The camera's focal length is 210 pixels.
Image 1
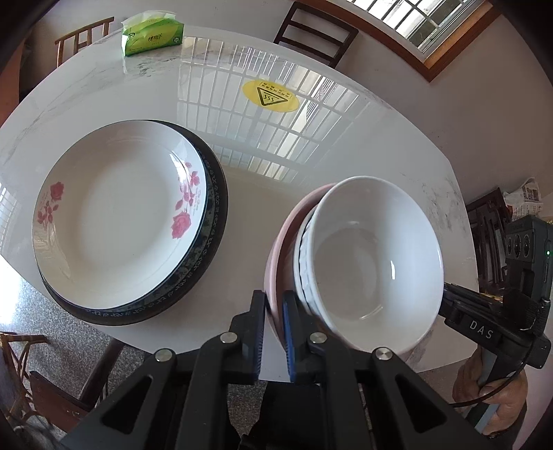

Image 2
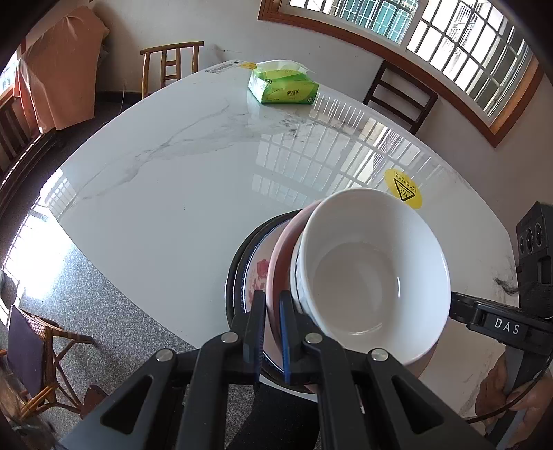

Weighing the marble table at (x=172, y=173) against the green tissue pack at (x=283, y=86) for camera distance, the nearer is the marble table.
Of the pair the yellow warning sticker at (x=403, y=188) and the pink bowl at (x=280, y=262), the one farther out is the yellow warning sticker.
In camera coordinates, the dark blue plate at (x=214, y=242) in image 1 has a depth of 0.157 m.
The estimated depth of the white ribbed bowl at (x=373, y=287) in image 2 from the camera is 0.149 m.
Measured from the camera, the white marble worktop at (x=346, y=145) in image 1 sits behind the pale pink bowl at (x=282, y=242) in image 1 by 0.184 m.
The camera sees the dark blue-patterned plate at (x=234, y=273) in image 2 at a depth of 0.184 m.
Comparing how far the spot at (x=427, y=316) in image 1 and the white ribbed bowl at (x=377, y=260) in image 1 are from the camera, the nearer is the spot at (x=427, y=316) in image 1.
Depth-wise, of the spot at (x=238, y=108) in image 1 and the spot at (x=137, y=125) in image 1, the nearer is the spot at (x=137, y=125) in image 1.
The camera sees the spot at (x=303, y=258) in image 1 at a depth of 0.106 m.
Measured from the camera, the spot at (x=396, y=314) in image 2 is 0.137 m away.
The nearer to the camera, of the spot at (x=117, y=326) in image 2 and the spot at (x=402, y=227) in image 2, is the spot at (x=402, y=227) in image 2.
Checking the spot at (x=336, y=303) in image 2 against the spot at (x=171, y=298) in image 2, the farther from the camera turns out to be the spot at (x=171, y=298) in image 2.
